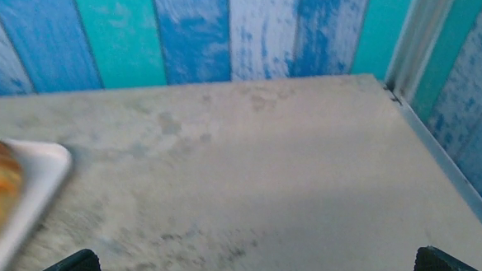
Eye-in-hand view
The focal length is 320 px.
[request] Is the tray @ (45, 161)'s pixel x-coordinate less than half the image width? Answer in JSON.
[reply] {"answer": "yes"}
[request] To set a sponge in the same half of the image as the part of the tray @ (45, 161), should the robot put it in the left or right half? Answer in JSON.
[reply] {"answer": "left"}
